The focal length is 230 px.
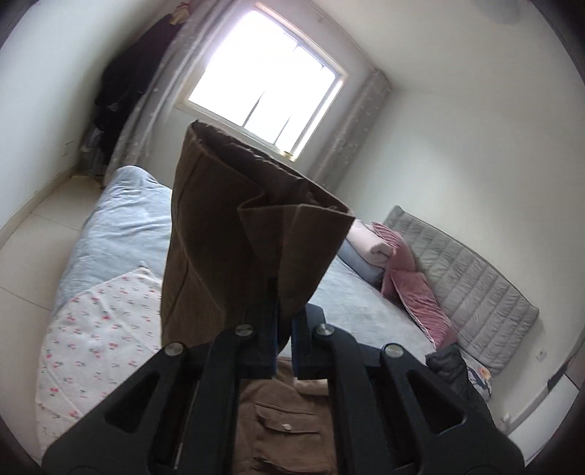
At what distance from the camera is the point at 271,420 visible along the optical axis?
0.939ft

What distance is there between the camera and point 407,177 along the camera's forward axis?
6.807ft

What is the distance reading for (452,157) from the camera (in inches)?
66.76

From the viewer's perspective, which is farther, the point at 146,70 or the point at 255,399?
the point at 146,70

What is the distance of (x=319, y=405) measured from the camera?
1.195ft

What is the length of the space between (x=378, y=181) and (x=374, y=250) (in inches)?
47.89

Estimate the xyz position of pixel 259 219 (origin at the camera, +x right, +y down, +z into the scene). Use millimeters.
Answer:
(-11, -8, 94)

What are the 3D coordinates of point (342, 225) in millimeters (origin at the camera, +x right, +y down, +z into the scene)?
(21, -4, 81)

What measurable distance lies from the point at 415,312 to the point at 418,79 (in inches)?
100.44

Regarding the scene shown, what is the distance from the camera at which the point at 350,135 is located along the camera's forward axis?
2520 millimetres

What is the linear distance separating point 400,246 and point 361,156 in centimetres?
156.7

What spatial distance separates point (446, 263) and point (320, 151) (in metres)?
1.859

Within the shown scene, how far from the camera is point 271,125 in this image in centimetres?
223.7

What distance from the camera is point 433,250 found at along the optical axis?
162.7 centimetres

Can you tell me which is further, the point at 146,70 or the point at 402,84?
the point at 402,84

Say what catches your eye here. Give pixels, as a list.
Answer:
- window [267,77]

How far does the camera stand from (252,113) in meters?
2.064

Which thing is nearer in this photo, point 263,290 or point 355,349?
point 355,349
